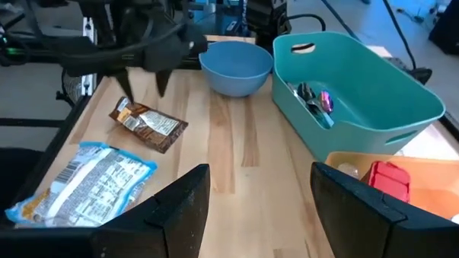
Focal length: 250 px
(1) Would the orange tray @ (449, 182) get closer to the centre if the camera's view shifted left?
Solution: No.
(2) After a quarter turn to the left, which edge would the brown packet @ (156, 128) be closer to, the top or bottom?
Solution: Bottom.
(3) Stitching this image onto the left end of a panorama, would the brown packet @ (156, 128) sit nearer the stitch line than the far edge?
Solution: No.
